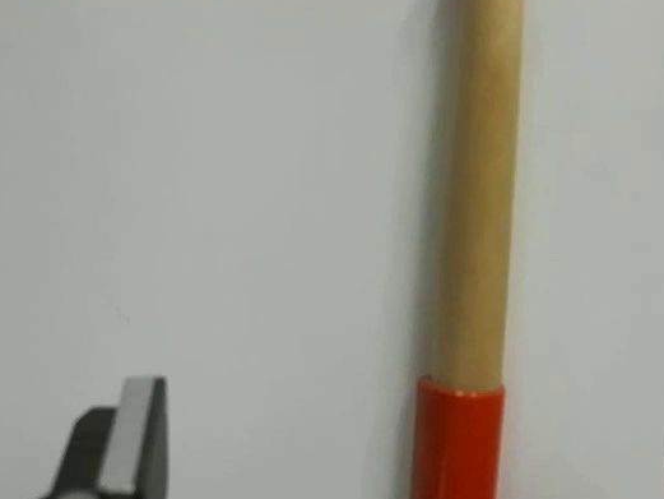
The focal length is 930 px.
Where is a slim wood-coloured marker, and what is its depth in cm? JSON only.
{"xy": [455, 407], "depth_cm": 19.0}
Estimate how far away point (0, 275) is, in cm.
21.4
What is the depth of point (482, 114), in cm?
18.1
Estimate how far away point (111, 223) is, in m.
0.209
